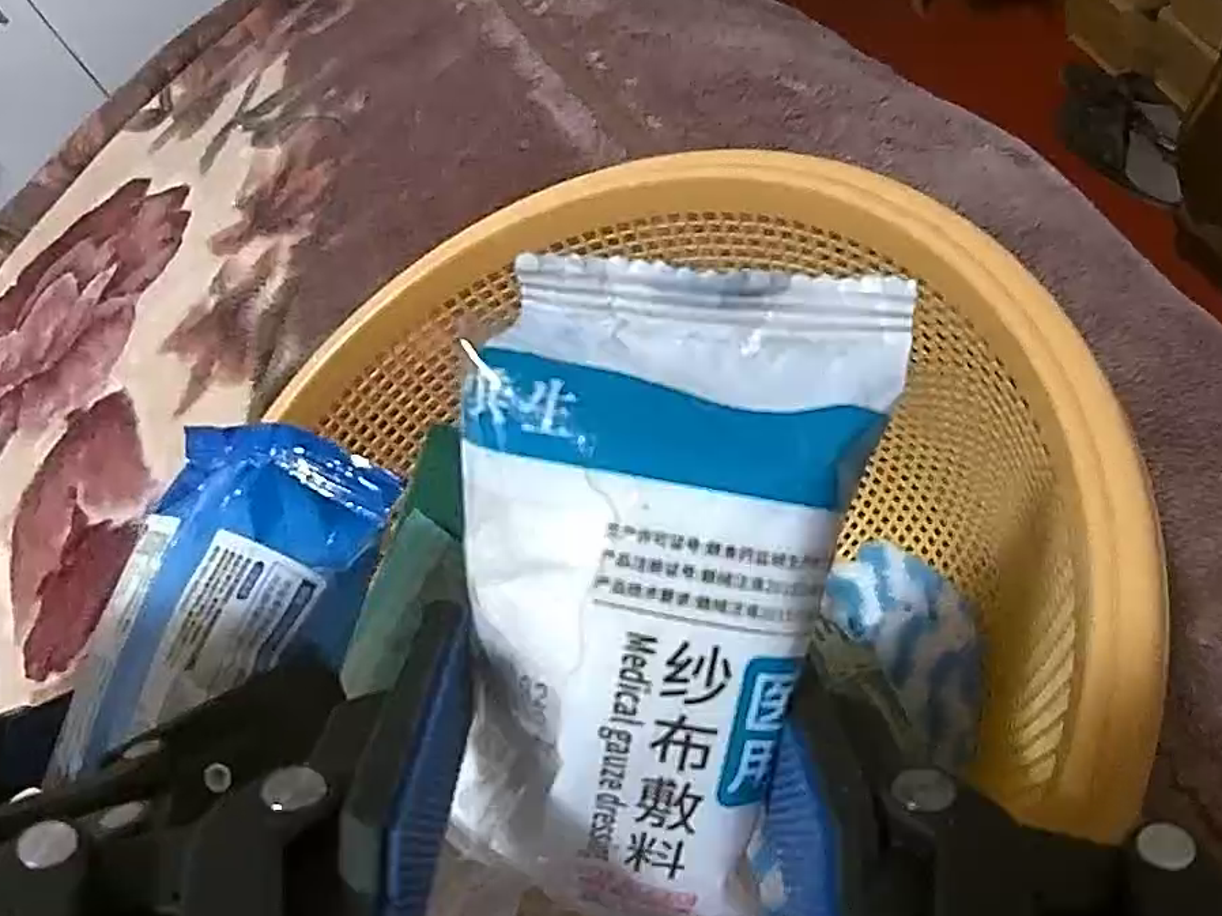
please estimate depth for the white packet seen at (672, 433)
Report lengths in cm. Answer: 9.6 cm.
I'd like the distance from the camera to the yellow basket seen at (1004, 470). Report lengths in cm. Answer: 17.5 cm.
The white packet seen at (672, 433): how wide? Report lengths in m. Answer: 0.045 m.
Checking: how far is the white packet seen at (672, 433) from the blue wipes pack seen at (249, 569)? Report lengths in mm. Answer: 100 mm.
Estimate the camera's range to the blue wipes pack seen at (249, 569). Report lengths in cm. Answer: 15.4 cm.
